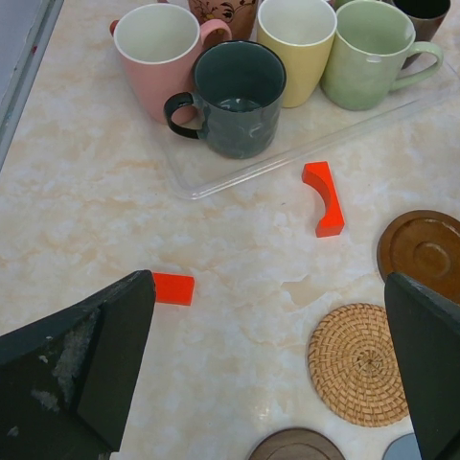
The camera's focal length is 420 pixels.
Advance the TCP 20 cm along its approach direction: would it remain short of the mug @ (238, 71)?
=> Yes.
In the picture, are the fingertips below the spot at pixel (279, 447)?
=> No.
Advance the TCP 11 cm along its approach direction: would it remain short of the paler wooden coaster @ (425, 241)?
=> Yes.
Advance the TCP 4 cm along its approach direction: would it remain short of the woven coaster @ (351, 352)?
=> Yes.
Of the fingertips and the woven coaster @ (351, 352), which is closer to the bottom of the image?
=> The woven coaster @ (351, 352).
